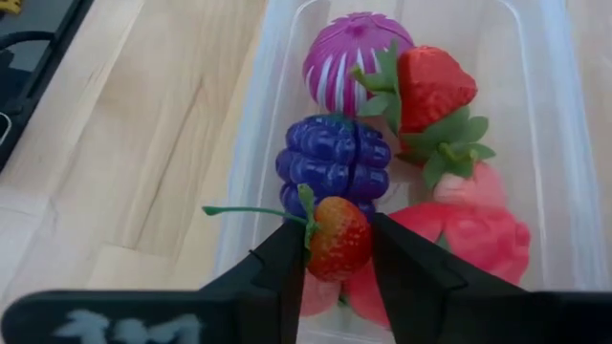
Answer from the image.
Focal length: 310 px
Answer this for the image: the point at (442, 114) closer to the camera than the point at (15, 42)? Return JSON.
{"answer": true}
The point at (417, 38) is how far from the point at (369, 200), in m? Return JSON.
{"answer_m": 0.121}
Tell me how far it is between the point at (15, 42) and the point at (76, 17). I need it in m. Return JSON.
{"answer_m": 0.043}
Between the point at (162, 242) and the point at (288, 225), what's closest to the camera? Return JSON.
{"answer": "point at (288, 225)"}
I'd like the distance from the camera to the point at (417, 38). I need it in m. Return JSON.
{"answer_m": 0.189}
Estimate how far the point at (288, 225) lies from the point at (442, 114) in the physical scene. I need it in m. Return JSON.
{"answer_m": 0.078}
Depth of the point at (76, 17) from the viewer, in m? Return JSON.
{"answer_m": 0.232}
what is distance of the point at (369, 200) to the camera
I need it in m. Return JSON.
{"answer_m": 0.125}
